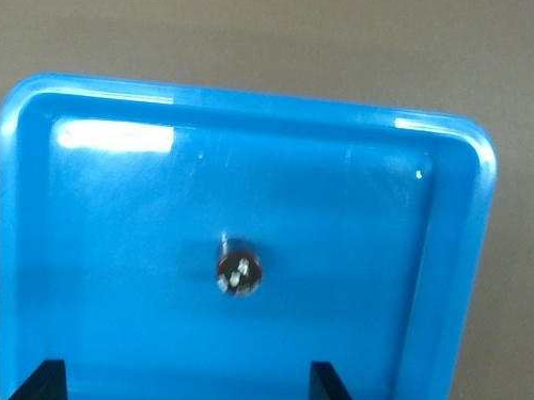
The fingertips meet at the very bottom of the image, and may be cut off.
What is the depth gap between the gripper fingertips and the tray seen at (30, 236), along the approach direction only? 14.0 centimetres
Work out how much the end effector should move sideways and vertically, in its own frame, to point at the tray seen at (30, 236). left: 12.3 centimetres, up: 4.5 centimetres
